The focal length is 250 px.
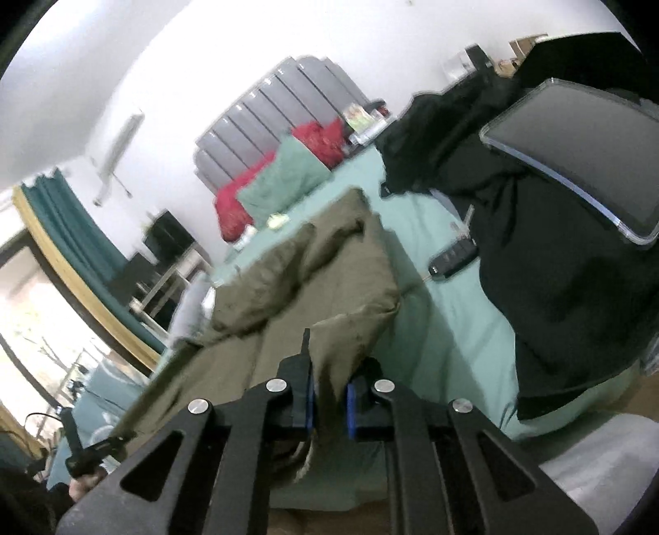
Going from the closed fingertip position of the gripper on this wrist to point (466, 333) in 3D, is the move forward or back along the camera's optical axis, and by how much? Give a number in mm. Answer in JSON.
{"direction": "forward", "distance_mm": 70}

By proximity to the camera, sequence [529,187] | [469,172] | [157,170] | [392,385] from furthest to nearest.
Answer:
[157,170], [469,172], [529,187], [392,385]

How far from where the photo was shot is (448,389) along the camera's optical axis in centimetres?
17.4

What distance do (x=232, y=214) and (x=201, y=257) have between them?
2.541ft

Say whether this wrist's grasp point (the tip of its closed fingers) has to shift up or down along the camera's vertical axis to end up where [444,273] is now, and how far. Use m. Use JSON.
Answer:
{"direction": "up", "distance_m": 0.035}

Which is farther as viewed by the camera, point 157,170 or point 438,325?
point 157,170

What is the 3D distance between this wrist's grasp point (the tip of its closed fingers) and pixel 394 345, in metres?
0.143

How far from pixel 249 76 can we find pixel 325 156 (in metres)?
1.126

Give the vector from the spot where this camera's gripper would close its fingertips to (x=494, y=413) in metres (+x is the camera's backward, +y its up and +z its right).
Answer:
(-0.002, -0.066, 0.118)

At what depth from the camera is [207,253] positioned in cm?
236.9

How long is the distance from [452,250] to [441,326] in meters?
0.096

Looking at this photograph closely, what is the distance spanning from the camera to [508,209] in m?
0.192

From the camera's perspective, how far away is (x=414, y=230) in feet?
1.252

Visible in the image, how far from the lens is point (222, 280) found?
47.34 inches

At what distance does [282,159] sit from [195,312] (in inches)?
35.68

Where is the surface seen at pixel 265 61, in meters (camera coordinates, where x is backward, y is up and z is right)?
(-1.440, 1.666, -0.491)

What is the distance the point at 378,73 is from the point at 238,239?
5.624 feet

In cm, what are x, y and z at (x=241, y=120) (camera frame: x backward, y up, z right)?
(-168.7, 121.7, -69.8)

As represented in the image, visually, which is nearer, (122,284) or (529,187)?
(529,187)

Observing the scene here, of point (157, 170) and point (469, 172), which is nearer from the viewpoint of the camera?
point (469, 172)

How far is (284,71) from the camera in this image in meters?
1.467

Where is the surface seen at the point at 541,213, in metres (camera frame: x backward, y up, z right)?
(-0.157, 0.051, 0.187)

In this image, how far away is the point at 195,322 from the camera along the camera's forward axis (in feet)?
2.524

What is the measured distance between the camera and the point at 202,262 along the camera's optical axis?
2.193 metres

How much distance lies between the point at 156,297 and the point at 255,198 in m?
1.226

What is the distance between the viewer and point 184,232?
206.7 centimetres

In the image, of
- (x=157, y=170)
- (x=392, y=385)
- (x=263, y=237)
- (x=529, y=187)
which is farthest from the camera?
(x=157, y=170)
